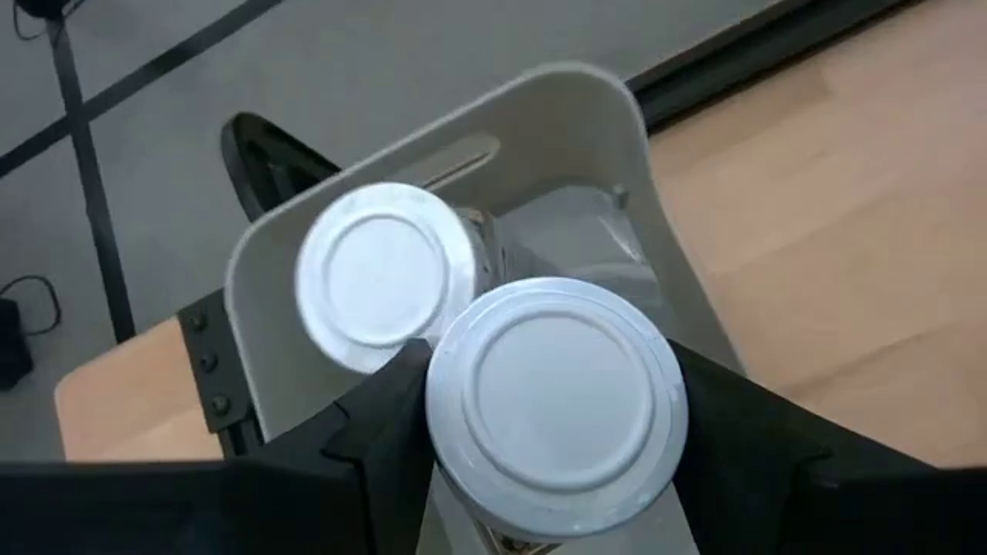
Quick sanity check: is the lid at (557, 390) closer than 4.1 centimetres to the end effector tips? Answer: Yes.
